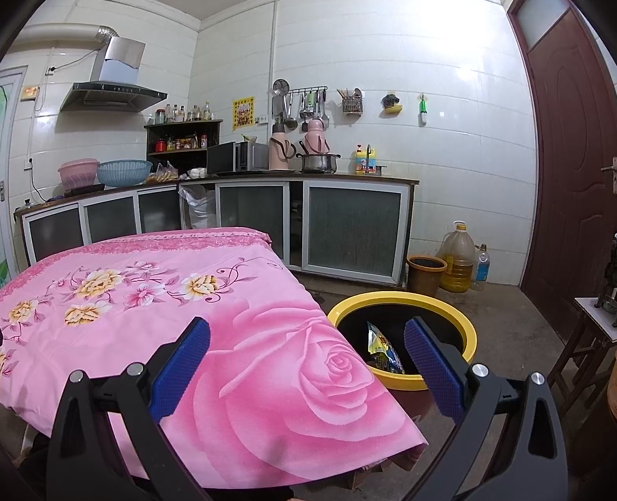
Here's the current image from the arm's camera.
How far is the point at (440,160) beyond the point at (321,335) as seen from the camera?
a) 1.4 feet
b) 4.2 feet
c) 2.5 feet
b)
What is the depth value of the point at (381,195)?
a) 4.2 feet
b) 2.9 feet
a)
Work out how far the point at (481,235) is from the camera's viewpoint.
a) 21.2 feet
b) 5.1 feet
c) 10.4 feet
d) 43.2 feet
b)
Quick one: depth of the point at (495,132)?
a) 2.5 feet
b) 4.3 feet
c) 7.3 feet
b)
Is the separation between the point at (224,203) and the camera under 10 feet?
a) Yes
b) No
a)
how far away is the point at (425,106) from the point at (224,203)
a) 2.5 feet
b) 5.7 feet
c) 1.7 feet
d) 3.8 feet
b)
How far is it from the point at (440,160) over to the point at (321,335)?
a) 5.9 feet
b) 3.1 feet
a)
